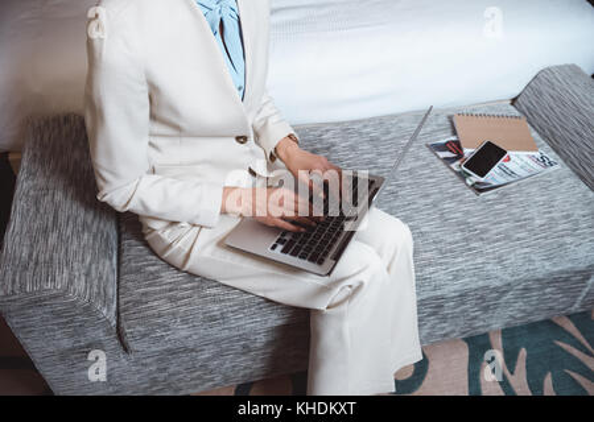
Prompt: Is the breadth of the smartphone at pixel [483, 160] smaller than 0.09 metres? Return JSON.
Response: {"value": true}

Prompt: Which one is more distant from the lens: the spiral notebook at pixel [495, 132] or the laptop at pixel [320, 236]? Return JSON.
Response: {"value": "spiral notebook"}

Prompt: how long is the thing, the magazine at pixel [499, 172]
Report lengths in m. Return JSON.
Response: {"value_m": 0.32}

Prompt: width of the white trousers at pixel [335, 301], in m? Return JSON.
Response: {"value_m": 0.40}

